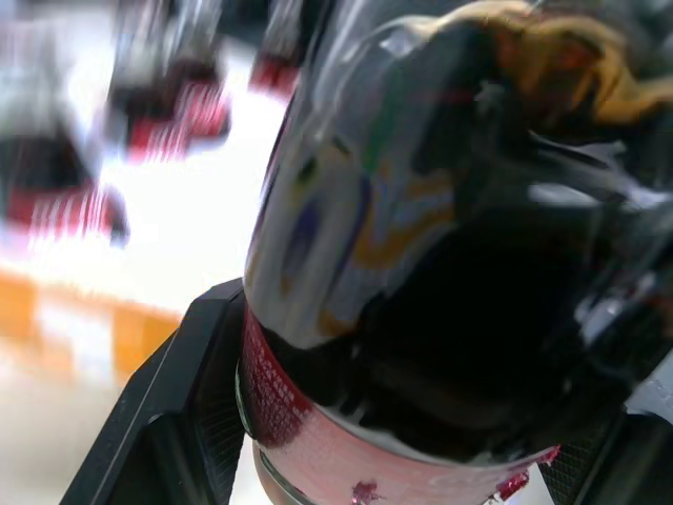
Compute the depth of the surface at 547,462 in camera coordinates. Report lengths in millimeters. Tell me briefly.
From where the picture was taken, the surface at 547,462 is about 65 millimetres away.
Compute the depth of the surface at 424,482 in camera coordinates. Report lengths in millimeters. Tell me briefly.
From where the picture was taken, the surface at 424,482 is about 59 millimetres away.
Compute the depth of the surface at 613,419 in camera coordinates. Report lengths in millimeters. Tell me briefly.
From where the picture was taken, the surface at 613,419 is about 61 millimetres away.
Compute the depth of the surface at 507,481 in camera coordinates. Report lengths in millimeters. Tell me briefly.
From where the picture was taken, the surface at 507,481 is about 64 millimetres away.
